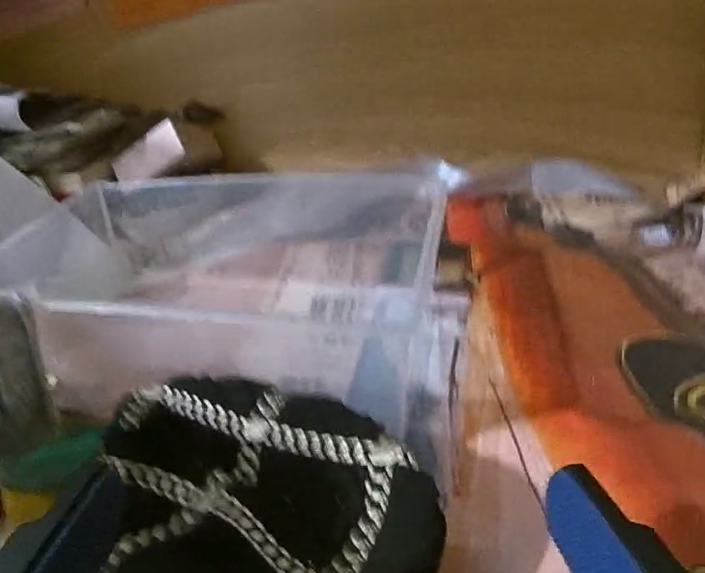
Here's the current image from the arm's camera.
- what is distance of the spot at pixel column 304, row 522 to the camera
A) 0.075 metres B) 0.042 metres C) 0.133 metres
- C
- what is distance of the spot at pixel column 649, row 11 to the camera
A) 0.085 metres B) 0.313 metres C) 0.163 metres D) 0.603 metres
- B
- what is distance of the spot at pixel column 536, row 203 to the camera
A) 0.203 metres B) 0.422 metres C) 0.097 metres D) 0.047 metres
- B
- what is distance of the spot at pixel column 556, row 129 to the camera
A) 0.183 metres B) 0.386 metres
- B
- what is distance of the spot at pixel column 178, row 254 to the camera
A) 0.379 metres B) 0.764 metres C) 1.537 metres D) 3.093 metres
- A
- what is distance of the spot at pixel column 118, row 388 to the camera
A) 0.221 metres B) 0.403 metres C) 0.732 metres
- A
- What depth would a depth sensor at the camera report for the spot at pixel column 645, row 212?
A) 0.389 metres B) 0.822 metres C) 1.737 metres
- A
